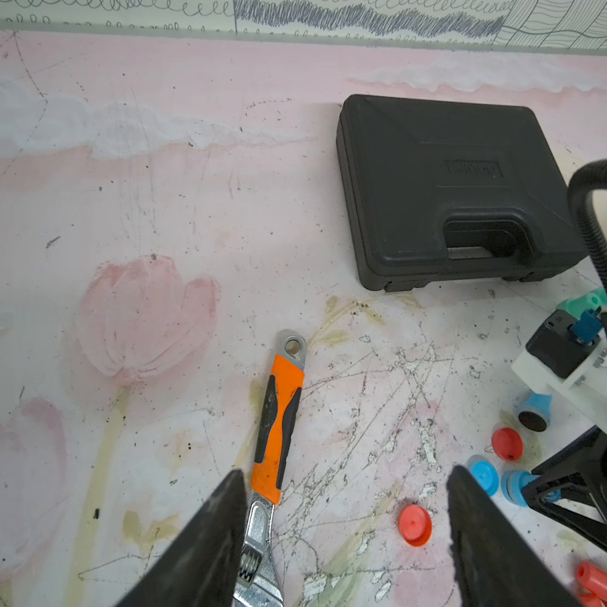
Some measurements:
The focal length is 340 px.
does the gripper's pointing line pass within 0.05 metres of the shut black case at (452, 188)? No
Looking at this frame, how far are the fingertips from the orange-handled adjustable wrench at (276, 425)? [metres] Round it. 0.18 metres
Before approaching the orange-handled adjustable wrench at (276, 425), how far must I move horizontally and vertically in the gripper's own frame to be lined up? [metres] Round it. Left: 0.06 metres, then down: 0.12 metres
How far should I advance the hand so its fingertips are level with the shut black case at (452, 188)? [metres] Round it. 0.27 metres
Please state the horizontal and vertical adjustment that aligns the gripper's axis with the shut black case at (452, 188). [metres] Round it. Right: 0.10 metres, then up: 0.03 metres
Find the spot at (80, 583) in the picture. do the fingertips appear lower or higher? Higher
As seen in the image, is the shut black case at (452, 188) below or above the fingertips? Above
